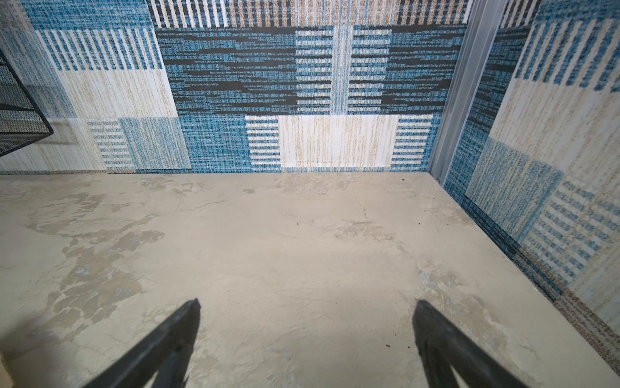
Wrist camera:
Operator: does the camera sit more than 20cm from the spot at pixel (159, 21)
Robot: Yes.
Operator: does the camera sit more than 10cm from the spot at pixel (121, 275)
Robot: Yes.
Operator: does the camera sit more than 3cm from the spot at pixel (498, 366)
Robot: Yes.
